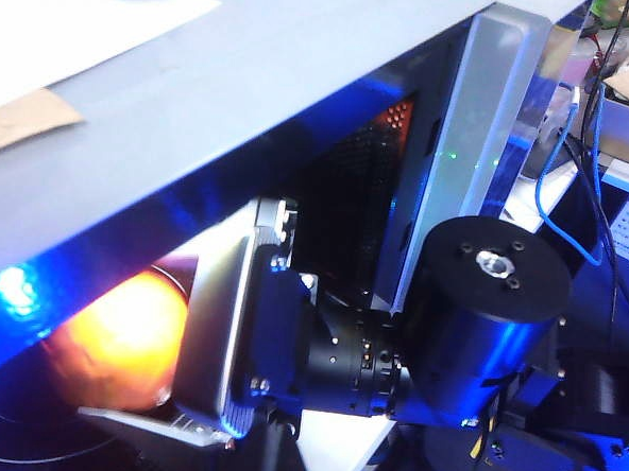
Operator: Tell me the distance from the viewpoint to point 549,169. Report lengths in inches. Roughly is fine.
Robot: 22 in
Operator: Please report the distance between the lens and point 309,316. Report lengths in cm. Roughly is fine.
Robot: 24 cm
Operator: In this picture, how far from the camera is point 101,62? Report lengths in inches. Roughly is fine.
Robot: 6 in
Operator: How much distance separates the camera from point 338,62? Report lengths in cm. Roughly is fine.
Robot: 17 cm
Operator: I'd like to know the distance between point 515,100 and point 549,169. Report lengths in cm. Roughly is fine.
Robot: 36 cm
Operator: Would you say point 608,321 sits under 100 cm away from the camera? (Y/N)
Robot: Y
